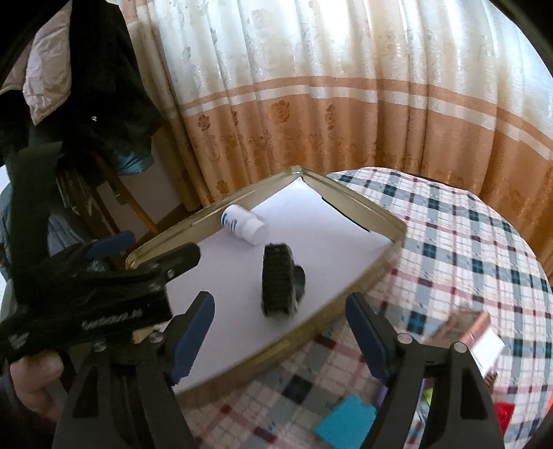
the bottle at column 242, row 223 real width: 3.5 centimeters
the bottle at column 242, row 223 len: 6.8 centimeters
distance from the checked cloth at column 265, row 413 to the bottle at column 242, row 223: 21.4 centimeters
